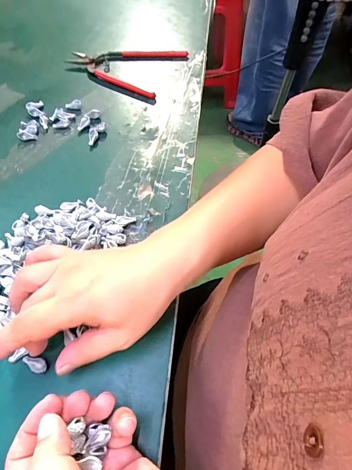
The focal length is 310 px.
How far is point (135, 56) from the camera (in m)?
0.445
